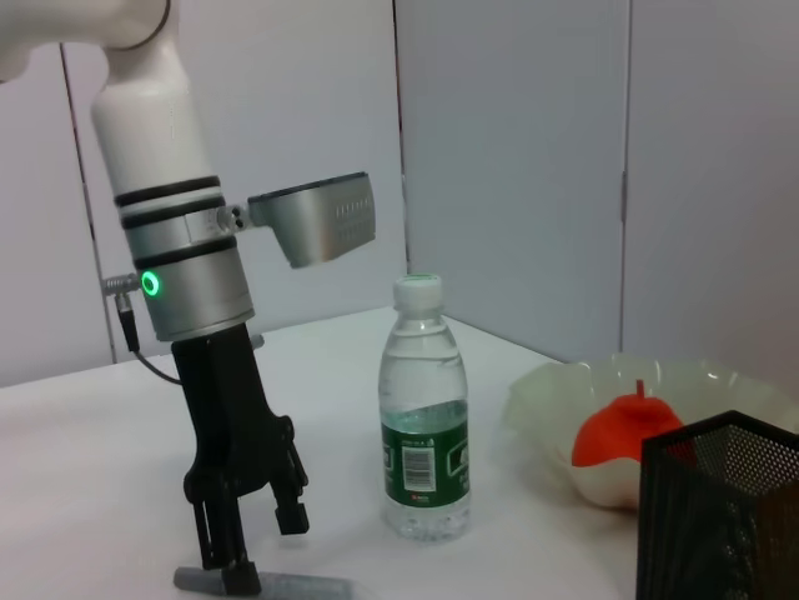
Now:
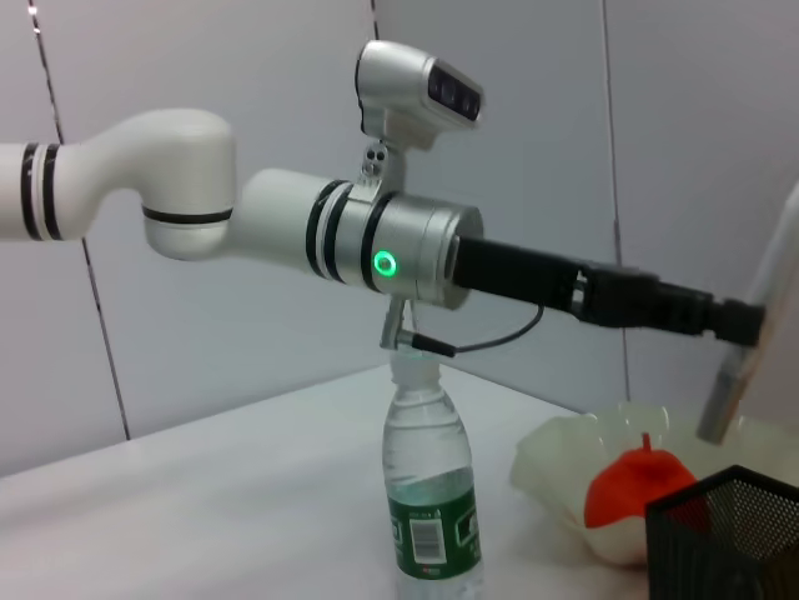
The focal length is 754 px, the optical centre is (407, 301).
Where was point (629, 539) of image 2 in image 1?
[616, 481]
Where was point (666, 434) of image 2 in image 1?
[656, 387]
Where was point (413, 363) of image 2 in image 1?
[416, 291]
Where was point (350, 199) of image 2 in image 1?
moved
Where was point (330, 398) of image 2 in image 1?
[321, 335]
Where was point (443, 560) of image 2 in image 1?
[433, 488]
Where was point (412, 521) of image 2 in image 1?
[405, 449]
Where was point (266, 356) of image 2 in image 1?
[259, 290]
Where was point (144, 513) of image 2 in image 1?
[131, 432]
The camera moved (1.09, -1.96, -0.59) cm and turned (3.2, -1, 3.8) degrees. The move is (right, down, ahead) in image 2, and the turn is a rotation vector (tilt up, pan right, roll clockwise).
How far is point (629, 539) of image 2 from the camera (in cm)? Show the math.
Match in image 1: (616, 481)
Lens distortion: small
Corrected for the turn = (616, 481) rotated by (-3.2, 1, -3.8) degrees = (647, 512)
Parallax in y = 512 - 539 = -27 px
Pixels from centre = 512 - 301 = 211 px
Depth = (focal length · move down - pixels from centre · move ahead) / parallax = (754 · (-1.96) - 211 · (-0.59)) / (-27) = (-1477.84 - (-124.49)) / (-27) = -1353.35 / (-27) = 50.1 cm
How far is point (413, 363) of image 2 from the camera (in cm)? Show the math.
Match in image 1: (416, 291)
Lens distortion: small
Corrected for the turn = (416, 291) rotated by (-3.2, 1, -3.8) degrees = (430, 332)
Parallax in y = 332 - 363 = -31 px
Pixels from centre = 332 - 301 = 31 px
Depth = (focal length · move down - pixels from centre · move ahead) / parallax = (754 · (-1.96) - 31 · (-0.59)) / (-31) = (-1477.84 - (-18.29)) / (-31) = -1459.55 / (-31) = 47.1 cm
